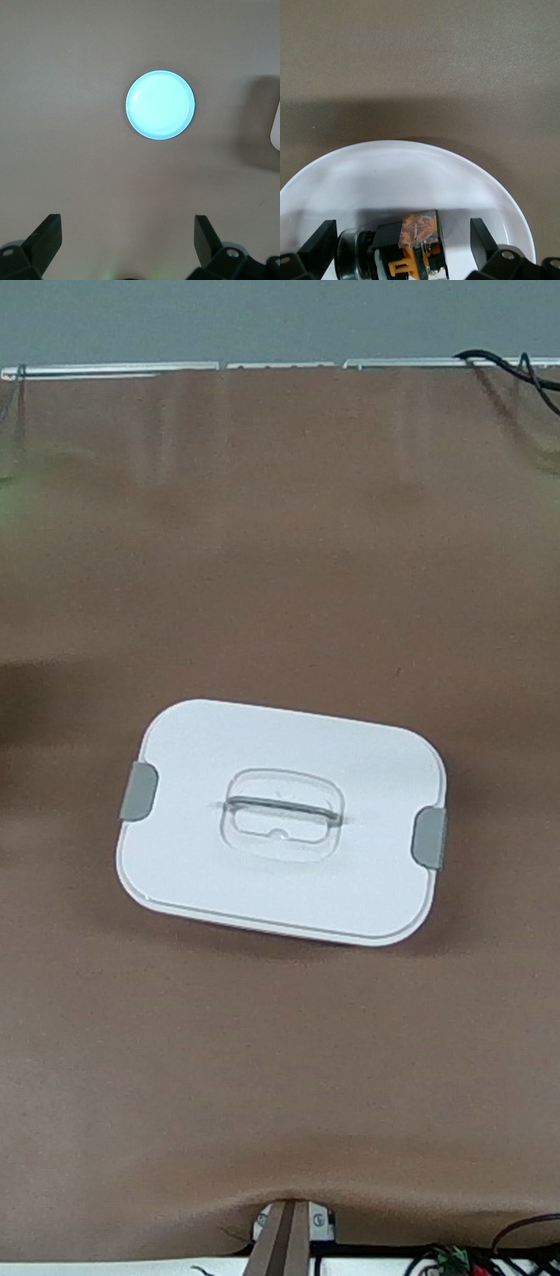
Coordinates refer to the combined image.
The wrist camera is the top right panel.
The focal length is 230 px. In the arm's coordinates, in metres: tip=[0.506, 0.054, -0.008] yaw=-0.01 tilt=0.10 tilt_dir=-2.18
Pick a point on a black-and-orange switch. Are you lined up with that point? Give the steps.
Black-and-orange switch: pixel (408, 251)
Spot straight below the gripper: (403, 222)
Offset right in the picture ≈ 0.007 m
Offset up in the picture ≈ 0.001 m
Picture right, in the arm's axes = (cos(yaw), sin(yaw)) = (cos(-0.01), sin(-0.01)) = (1.000, -0.010)
Picture up, in the arm's axes = (-sin(yaw), cos(yaw)) = (0.010, 1.000)
Move = offset right × picture right + offset up × picture up = 0.007 × (1.000, -0.010) + 0.001 × (0.010, 1.000) = (0.007, 0.001) m
New position = tip + move = (0.506, 0.054) + (0.007, 0.001) = (0.513, 0.055) m
Length of the move = √(0.007² + 0.001²) = 0.007 m
Lined up (within 0.02 m)? 0.007 < 0.02, so yes
